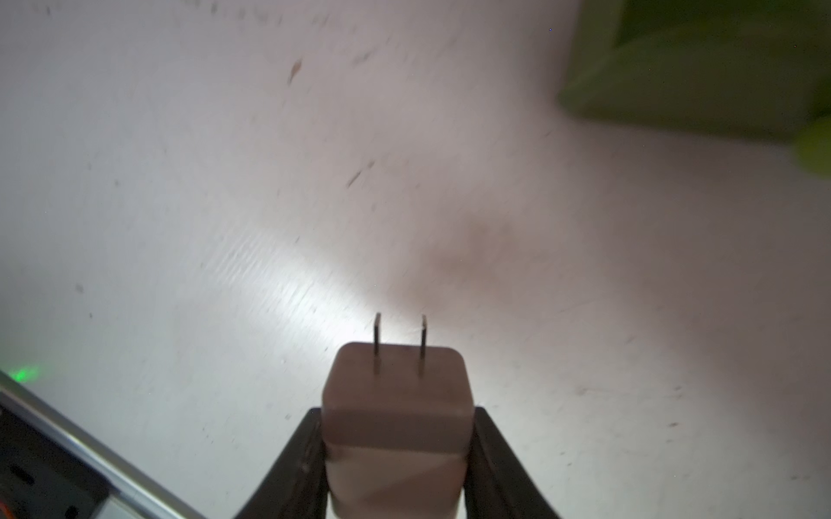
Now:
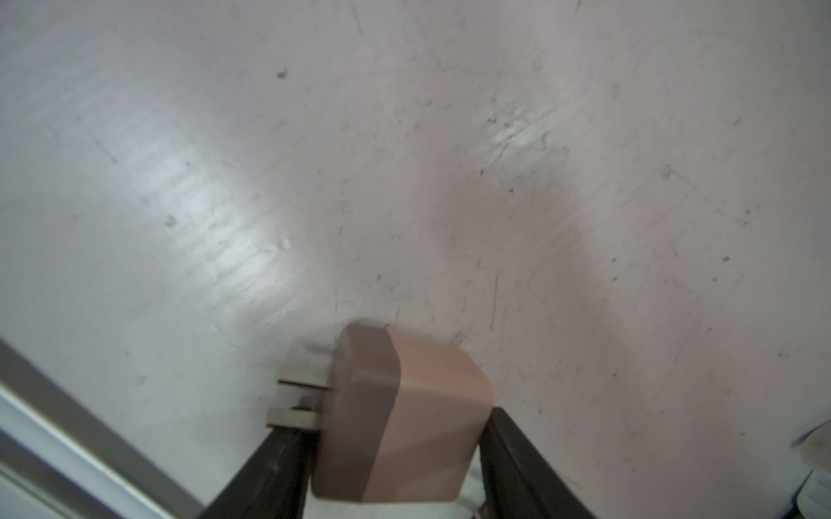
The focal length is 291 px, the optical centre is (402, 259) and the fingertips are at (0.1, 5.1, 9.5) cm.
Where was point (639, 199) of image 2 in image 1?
[566, 413]
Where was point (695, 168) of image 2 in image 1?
[607, 380]
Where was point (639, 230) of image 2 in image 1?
[575, 430]
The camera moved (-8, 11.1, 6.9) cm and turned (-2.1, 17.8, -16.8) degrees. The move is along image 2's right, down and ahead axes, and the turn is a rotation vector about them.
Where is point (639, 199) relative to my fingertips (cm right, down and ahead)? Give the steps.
Same point in image 1: (566, 413)
Lens distortion: small
Corrected for the turn = (566, 413) rotated by (2.1, -17.8, 16.8) degrees = (419, 411)
Shift in x = 419 - 639 = -220 px
Pixels from centre = 419 - 402 = 17 px
Depth = (focal length × move right - pixels from centre × move ahead) / shift = (291 × (-8) - 17 × 6.9) / (-220) = (-2328 - 117.3) / (-220) = -2445.3 / (-220) = 11.1 cm
Right of the camera ≈ 9.1 cm
Down from the camera ≈ -2.1 cm
Offset = (right, down, depth) - fingertips = (9.1, -2.1, 11.1) - (0.1, 5.1, 9.5) = (9.0, -7.2, 1.6) cm
Would the fingertips close on that exact spot? no
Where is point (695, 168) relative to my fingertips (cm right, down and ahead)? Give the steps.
Same point in image 1: (607, 380)
Lens distortion: small
Corrected for the turn = (607, 380) rotated by (2.1, -17.8, 16.8) degrees = (458, 387)
Shift in x = 458 - 695 = -237 px
Pixels from centre = 458 - 402 = 56 px
Depth = (focal length × move right - pixels from centre × move ahead) / shift = (291 × (-8) - 56 × 6.9) / (-237) = (-2328 - 386.4) / (-237) = -2714.4 / (-237) = 11.5 cm
Right of the camera ≈ 11.6 cm
Down from the camera ≈ -3.4 cm
Offset = (right, down, depth) - fingertips = (11.6, -3.4, 11.5) - (0.1, 5.1, 9.5) = (11.5, -8.5, 2.0) cm
Would the fingertips close on that exact spot? no
